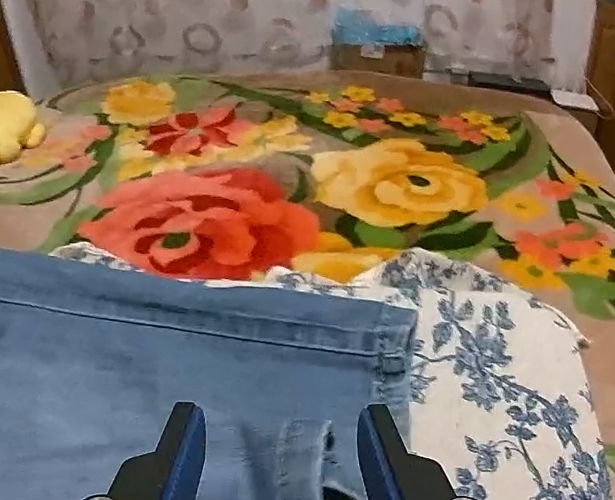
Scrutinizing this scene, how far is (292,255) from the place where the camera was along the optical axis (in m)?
0.69

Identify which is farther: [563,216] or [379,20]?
[379,20]

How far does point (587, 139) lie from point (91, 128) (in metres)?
1.16

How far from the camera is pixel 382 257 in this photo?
2.260ft

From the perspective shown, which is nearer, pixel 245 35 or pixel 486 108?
pixel 486 108

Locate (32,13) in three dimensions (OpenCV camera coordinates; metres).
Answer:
(-1.128, -1.033, 1.667)

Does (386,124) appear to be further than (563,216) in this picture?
Yes

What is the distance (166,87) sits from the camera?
46.91 inches

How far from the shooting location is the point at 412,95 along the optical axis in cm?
114.1

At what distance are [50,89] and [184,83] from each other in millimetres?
1107

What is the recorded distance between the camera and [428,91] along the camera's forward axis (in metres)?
1.16

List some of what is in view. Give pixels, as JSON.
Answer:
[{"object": "jeans", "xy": [47, 355]}, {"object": "flowered cloth", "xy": [505, 387]}]

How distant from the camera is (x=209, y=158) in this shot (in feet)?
2.99

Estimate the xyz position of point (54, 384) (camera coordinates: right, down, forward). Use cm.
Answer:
(-12.6, 6.5, 21.6)

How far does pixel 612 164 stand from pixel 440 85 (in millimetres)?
853

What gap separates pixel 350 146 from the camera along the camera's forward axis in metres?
0.94

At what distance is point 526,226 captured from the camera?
0.75 meters

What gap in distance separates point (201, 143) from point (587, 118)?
57.32 inches
